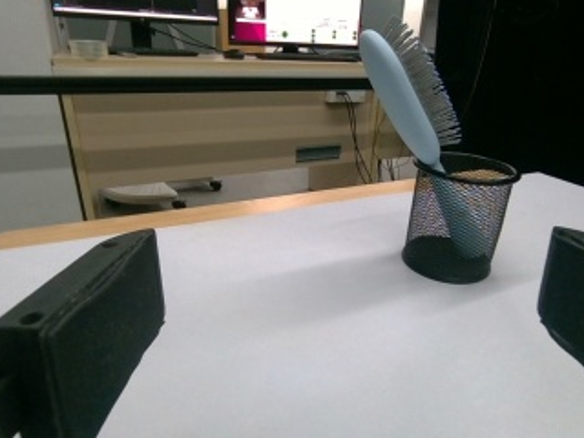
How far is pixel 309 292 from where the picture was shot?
1.081 ft

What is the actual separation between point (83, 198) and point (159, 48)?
70.3cm

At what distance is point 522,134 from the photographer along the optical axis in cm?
147.8

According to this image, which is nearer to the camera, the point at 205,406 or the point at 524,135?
the point at 205,406

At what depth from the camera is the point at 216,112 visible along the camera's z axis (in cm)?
143.7

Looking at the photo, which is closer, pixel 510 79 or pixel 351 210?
pixel 351 210

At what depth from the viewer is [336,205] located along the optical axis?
1.668 feet

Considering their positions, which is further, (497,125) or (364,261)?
(497,125)

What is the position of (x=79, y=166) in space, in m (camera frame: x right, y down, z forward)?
(-0.696, -0.171, 1.322)

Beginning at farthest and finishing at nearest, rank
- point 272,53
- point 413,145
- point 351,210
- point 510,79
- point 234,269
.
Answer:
point 272,53 > point 510,79 > point 351,210 > point 234,269 > point 413,145

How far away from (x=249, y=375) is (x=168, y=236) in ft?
0.698

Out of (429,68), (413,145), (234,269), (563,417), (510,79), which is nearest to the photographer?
(563,417)

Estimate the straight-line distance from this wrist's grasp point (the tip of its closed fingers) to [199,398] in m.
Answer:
0.165

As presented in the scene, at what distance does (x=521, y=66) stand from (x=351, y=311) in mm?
1500

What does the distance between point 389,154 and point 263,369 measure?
5.533ft

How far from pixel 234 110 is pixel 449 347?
1.325 metres

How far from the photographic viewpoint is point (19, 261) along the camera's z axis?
36.3cm

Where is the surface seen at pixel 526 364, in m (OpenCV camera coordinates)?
(0.156, 0.097, 0.256)

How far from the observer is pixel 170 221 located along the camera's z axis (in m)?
0.498

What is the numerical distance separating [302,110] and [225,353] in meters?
1.406

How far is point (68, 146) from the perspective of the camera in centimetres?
127.3

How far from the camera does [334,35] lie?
182.0 cm

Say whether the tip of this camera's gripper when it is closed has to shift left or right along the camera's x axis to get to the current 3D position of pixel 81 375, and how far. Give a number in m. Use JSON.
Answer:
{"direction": "left", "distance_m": 0.047}

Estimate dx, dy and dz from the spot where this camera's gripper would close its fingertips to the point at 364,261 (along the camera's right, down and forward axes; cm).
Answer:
(5.5, 3.4, 26.5)

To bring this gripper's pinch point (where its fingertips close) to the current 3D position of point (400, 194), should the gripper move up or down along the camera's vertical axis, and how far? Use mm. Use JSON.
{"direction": "up", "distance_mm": 42}

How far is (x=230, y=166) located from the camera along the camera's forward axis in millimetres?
1561

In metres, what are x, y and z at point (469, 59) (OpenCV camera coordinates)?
(0.639, -0.573, 1.390)
